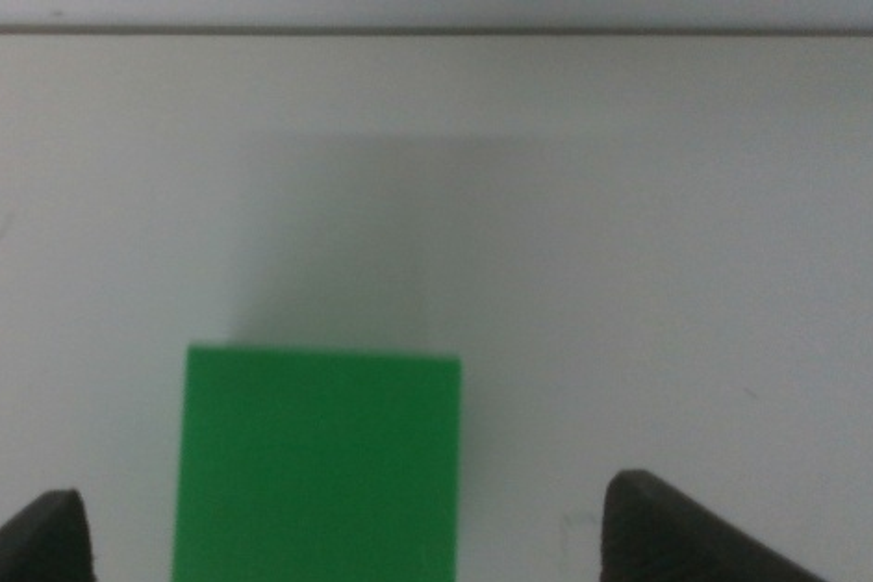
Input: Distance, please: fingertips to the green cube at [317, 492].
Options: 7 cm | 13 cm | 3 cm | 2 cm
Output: 3 cm
